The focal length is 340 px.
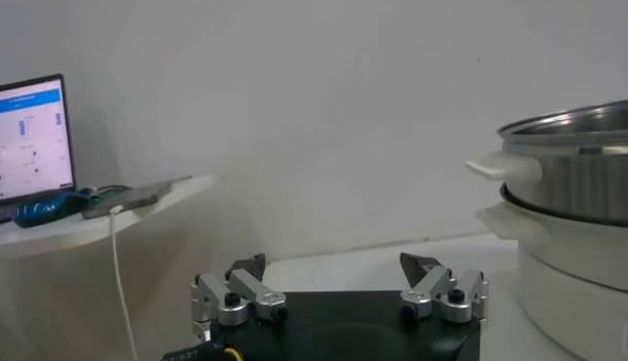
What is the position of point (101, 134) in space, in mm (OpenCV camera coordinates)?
(-483, -103, 760)

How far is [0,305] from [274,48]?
99.0 cm

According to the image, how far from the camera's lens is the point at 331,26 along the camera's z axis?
634 millimetres

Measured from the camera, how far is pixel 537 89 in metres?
0.593

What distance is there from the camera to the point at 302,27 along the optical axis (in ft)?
2.112

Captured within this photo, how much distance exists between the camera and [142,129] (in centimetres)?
74.0

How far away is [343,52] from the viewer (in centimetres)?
63.9

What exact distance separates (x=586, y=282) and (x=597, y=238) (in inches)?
1.89

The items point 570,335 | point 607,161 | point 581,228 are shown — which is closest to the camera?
point 607,161

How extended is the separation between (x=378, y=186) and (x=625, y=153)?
1.475 ft

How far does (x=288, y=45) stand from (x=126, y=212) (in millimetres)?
440

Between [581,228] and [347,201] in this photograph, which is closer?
[581,228]

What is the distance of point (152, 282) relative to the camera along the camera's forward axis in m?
0.803

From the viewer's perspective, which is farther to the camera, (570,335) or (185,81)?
(185,81)

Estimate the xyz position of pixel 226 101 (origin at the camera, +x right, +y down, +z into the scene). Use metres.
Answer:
(-0.181, -0.164, 0.696)

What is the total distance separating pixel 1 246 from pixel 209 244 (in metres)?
0.450

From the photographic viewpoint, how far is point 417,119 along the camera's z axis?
638mm

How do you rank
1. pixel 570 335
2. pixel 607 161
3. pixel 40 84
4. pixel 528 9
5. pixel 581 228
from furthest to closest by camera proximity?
pixel 40 84
pixel 528 9
pixel 570 335
pixel 581 228
pixel 607 161

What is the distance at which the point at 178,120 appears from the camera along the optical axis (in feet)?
2.369

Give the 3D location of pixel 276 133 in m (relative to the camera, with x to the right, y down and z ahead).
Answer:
(-0.077, -0.095, 0.690)

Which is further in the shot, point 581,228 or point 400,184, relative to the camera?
point 400,184

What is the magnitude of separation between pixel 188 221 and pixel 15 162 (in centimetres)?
33.9

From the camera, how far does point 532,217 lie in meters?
0.316
